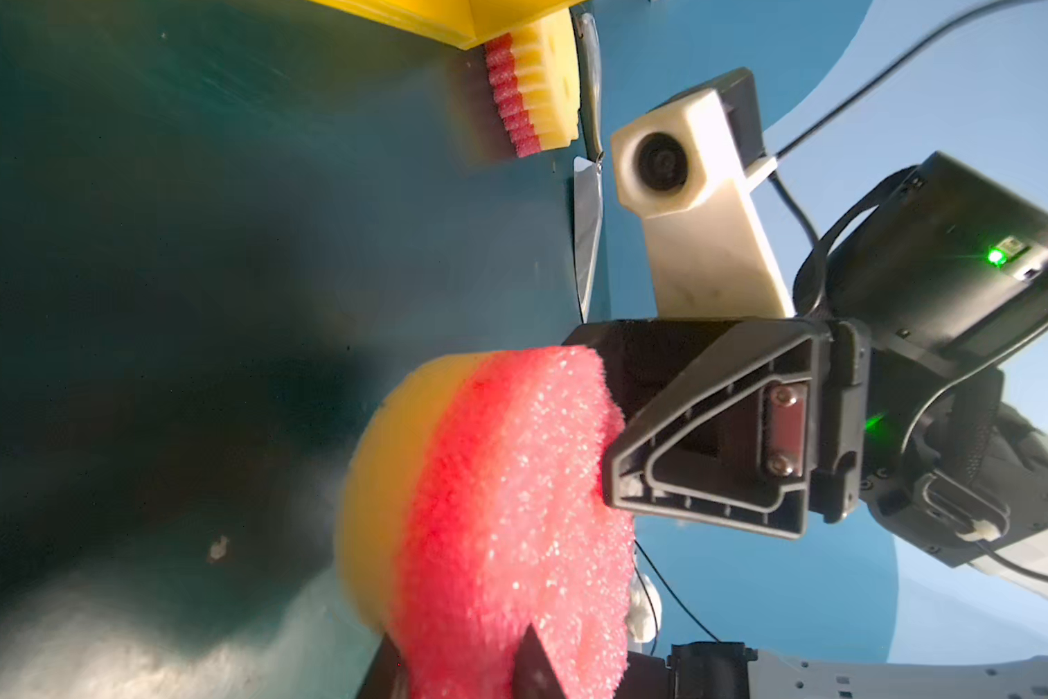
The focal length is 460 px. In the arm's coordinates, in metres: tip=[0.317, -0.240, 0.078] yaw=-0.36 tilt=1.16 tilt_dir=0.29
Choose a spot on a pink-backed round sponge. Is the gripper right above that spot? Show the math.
Pink-backed round sponge: at (516, 552)
Spot straight below the gripper: (228, 590)
Error right in the image ≈ -0.003 m
Error up in the image ≈ 0.019 m
Image right, in the arm's axes = (cos(yaw), sin(yaw)) = (cos(-0.36), sin(-0.36)) = (0.936, -0.352)
Image up, in the arm's axes = (-sin(yaw), cos(yaw)) = (0.352, 0.936)
Move = error right * image right + error up * image up = -0.003 * (0.936, -0.352) + 0.019 * (0.352, 0.936) = (0.004, 0.019) m
Target = tip + move = (0.317, -0.240) + (0.004, 0.019) = (0.321, -0.221) m
Length of the move = sqrt(0.004^2 + 0.019^2) = 0.019 m
Lined up (within 0.02 m)? 0.019 < 0.02, so yes
